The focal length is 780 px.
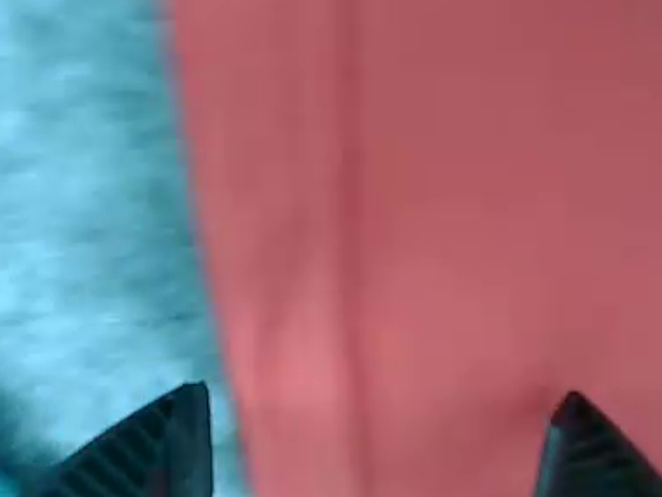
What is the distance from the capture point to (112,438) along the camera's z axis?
0.108 metres

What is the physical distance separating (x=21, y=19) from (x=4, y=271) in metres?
0.037

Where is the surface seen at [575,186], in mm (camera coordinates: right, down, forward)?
(34, -9, 115)

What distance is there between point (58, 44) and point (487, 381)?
8.1 centimetres

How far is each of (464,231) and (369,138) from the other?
0.020 meters

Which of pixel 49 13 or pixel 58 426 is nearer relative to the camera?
pixel 49 13

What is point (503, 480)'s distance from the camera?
133 millimetres

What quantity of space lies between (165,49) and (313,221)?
0.031 m

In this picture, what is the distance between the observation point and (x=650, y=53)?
0.111 metres

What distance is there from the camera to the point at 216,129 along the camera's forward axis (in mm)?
113

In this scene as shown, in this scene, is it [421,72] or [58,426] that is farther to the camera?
[58,426]

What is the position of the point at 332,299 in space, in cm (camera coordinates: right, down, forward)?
(0.0, 0.8, 11.8)

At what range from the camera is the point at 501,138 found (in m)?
0.111

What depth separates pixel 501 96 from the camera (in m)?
0.108

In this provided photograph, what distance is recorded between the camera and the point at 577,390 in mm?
127

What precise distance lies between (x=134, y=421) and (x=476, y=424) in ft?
0.179

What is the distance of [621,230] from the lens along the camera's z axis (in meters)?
0.118

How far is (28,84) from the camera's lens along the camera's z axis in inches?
4.10

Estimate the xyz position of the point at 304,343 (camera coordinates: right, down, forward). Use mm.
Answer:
(-4, 15, 121)

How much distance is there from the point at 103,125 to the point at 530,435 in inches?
3.25
